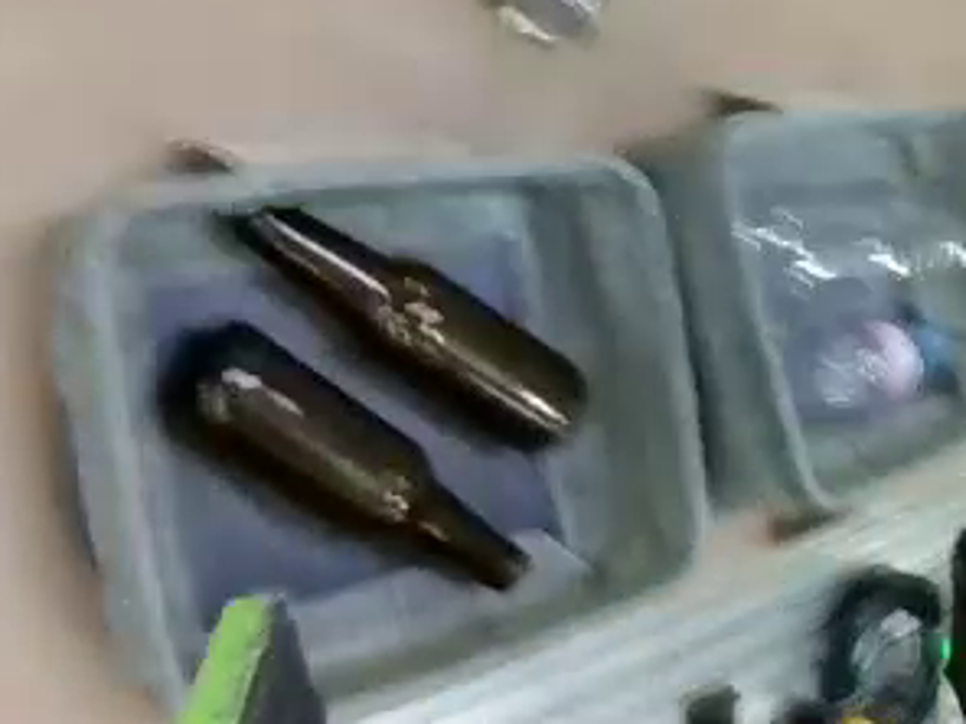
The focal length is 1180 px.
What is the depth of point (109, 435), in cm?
42.0
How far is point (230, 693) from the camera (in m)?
0.118
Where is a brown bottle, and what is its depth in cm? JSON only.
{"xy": [243, 406], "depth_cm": 48.2}
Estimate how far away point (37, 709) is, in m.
0.453
